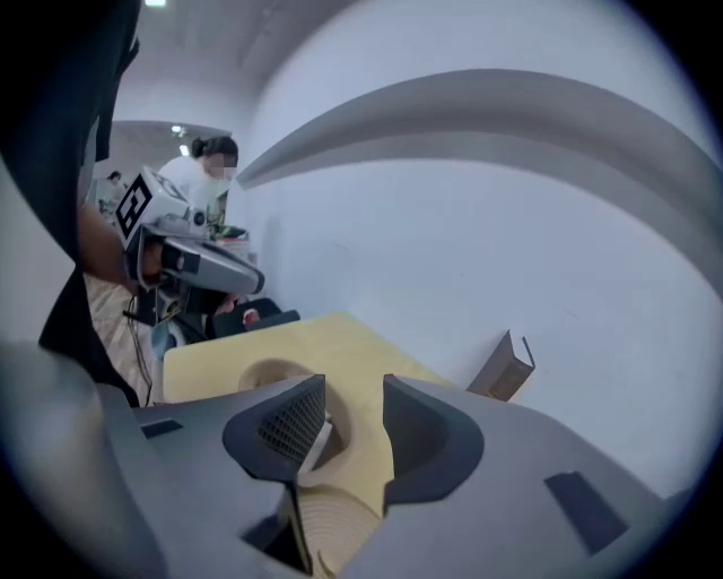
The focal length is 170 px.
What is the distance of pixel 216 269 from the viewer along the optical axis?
12.6cm

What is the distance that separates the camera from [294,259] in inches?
36.80

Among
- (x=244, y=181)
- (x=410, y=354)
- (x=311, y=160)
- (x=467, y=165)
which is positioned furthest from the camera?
(x=244, y=181)

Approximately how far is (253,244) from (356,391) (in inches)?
64.99

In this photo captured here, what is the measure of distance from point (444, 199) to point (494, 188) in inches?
5.15

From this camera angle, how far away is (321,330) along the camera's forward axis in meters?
0.535

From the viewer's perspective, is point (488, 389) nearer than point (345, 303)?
Yes

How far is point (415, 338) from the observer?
50.5cm

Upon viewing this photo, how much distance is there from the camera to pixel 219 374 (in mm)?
280

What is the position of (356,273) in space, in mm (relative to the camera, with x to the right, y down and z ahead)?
(-18, -62, 638)

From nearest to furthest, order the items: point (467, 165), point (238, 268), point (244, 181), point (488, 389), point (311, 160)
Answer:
point (238, 268), point (488, 389), point (467, 165), point (311, 160), point (244, 181)

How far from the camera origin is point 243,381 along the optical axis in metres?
0.226

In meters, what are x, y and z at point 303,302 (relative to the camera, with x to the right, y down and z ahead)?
(-0.321, 0.072, 0.917)

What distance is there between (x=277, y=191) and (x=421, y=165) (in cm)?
104.8

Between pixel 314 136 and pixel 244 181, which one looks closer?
pixel 314 136

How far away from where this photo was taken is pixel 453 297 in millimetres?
417

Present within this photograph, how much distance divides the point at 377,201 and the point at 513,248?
42.5cm

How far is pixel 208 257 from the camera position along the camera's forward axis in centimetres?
12.0

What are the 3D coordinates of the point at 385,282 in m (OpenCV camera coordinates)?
(0.081, -0.024, 0.556)

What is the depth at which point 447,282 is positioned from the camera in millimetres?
425

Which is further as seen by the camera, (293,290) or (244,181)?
(244,181)

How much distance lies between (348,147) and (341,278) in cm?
56.1

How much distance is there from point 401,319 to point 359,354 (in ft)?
0.560
